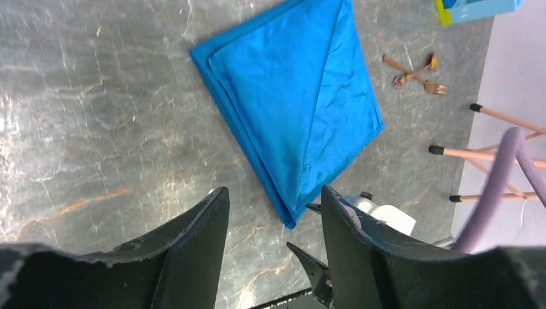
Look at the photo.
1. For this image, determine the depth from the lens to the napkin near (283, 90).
approx. 33.0 cm
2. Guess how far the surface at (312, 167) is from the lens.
approx. 38.3 cm
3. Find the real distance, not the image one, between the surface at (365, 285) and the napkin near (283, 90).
approx. 28.0 cm
